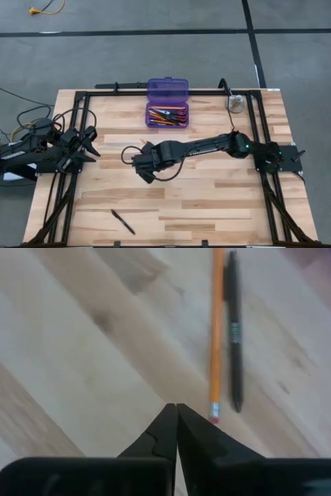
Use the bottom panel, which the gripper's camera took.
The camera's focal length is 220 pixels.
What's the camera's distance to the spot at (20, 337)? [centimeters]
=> around 19.6 cm
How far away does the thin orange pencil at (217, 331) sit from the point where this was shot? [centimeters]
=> around 20.7 cm
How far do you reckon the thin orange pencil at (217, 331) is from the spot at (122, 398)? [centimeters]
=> around 10.6 cm
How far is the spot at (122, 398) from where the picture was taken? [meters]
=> around 0.204 m
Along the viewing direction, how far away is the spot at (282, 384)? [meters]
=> around 0.216 m
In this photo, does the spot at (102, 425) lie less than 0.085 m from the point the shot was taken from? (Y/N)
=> N
